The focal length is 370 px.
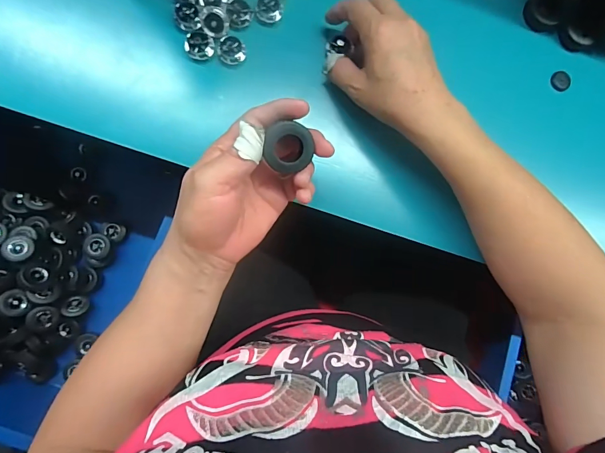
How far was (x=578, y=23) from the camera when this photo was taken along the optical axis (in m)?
0.37

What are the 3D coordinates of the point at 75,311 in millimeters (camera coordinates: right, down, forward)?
(-327, 124, 573)

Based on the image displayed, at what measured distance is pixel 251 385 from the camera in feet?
0.84

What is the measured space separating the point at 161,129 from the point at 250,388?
0.23 m

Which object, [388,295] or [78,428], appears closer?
[78,428]

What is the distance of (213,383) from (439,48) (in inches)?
16.22

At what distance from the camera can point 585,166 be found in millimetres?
387

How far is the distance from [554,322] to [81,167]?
2.058ft

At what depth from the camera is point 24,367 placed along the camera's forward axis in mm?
568

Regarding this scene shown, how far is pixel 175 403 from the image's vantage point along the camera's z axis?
25.0 cm

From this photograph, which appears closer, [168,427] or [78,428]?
[168,427]

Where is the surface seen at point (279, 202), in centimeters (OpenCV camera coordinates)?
(-1.8, -2.0, 31.0)

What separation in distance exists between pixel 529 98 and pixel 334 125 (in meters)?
0.24

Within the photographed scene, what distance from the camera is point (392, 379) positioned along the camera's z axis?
0.870 feet

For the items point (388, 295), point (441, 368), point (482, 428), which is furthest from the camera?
point (388, 295)

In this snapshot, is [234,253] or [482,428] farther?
[234,253]

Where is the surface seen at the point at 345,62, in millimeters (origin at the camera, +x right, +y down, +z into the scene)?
(38, -144, 323)

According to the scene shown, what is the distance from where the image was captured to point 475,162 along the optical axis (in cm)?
27.7

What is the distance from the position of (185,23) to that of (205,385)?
0.31 meters

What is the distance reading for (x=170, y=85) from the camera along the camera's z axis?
35.0 cm

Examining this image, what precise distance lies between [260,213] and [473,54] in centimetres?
32.2

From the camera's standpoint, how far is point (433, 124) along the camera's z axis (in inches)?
11.13

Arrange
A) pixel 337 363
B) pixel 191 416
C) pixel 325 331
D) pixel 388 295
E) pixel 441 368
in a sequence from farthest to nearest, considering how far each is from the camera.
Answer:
pixel 388 295 → pixel 325 331 → pixel 337 363 → pixel 441 368 → pixel 191 416
